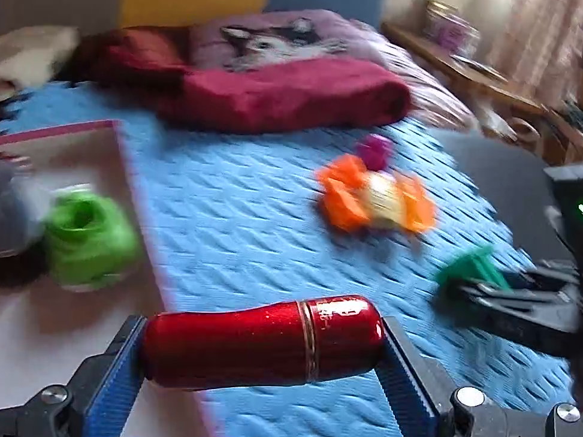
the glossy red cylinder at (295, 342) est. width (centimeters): 2.3
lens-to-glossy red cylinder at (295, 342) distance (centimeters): 10.1
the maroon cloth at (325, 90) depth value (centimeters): 40.0
